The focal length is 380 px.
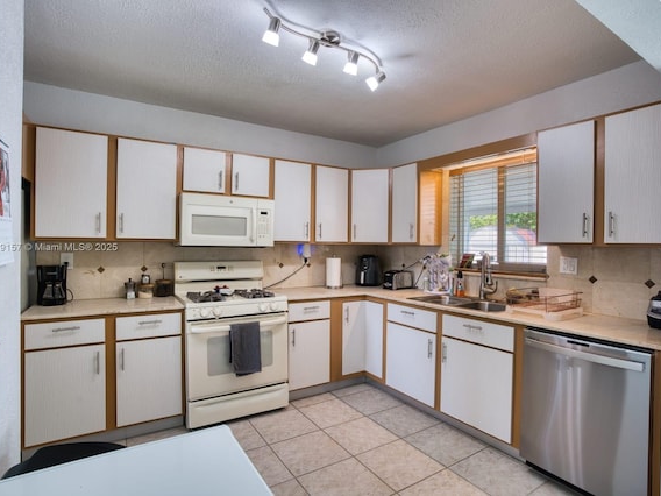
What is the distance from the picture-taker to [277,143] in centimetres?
374

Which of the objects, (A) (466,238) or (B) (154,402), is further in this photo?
(A) (466,238)

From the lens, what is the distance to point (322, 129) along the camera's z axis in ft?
12.3

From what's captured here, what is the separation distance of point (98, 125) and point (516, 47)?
2.95 meters

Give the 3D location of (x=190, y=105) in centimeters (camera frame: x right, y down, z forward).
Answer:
(-115, -117, 313)

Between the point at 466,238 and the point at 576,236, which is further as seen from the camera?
the point at 466,238

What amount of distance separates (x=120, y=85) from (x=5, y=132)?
6.16ft

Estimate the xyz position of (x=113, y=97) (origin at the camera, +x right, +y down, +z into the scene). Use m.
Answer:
(-1.68, -1.17, 2.97)

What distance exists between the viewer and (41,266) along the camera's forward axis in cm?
268

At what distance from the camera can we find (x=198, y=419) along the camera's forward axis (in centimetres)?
267

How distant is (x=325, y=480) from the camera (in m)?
2.14

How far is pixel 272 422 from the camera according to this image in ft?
9.28

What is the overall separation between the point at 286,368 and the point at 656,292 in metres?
2.52

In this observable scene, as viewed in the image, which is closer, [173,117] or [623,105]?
[623,105]

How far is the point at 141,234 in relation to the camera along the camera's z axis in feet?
9.36

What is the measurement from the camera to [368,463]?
2.28 meters

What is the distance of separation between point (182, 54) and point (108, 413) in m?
2.31

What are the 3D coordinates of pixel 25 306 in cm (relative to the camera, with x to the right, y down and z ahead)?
(-201, 39, 254)

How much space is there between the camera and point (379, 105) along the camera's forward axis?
10.1 ft

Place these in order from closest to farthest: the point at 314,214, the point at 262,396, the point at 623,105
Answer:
the point at 623,105 < the point at 262,396 < the point at 314,214

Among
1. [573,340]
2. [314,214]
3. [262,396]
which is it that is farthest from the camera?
[314,214]

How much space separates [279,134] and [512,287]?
2.54 meters

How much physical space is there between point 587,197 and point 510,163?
914 millimetres
